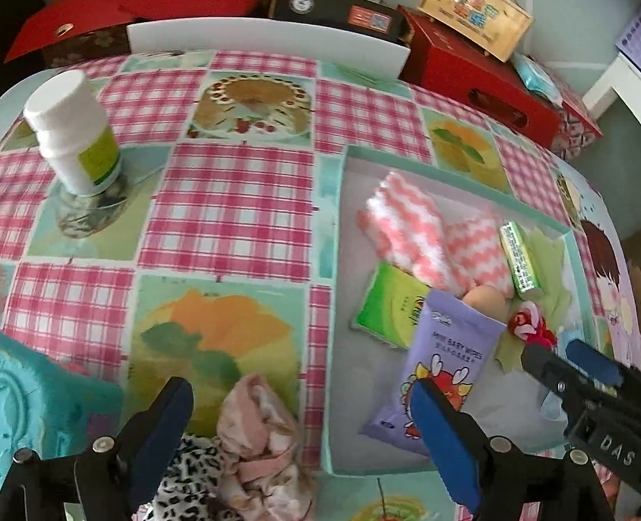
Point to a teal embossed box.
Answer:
(13, 406)

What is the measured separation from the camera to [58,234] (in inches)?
7.24

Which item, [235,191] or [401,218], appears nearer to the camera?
[401,218]

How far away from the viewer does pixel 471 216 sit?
0.27 meters

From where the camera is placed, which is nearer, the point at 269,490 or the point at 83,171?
the point at 269,490

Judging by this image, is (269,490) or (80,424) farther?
(269,490)

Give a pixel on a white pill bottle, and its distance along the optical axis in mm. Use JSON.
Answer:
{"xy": [74, 133], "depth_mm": 146}

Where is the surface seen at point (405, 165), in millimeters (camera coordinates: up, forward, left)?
(81, 246, -72)

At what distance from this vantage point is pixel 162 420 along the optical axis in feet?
0.25

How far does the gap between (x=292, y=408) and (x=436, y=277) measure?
12.4cm

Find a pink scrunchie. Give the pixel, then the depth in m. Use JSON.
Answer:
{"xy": [263, 446], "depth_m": 0.142}

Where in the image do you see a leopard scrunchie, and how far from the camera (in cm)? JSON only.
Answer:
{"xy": [195, 502], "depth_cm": 10.8}

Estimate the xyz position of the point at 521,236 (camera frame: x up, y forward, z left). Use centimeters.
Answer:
(2.6, 22.7, -17.3)

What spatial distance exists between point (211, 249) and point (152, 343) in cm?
7.6

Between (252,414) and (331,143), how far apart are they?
0.760 feet

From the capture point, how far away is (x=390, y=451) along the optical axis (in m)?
0.17

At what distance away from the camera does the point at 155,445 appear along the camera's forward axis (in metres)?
0.07

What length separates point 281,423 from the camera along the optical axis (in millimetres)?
150

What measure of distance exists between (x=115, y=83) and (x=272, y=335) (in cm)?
33.9

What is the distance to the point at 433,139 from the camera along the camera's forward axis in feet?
1.03

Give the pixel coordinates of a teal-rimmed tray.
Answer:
(332,275)

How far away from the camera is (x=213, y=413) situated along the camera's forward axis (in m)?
0.16
